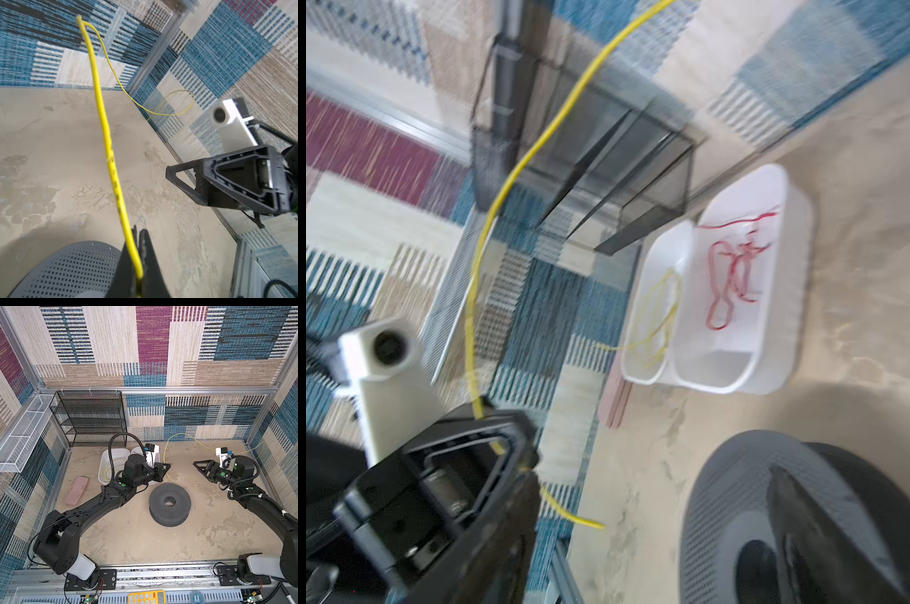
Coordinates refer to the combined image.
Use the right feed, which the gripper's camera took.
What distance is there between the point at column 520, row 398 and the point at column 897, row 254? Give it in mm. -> Approximately 756mm.
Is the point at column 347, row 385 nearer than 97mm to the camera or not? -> No
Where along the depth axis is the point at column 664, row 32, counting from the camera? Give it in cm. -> Close to 41.8cm.
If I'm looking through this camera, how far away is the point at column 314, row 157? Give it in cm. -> Close to 74.1cm.
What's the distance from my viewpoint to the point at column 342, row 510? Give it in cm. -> 20.2cm.
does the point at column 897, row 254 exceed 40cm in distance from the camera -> No
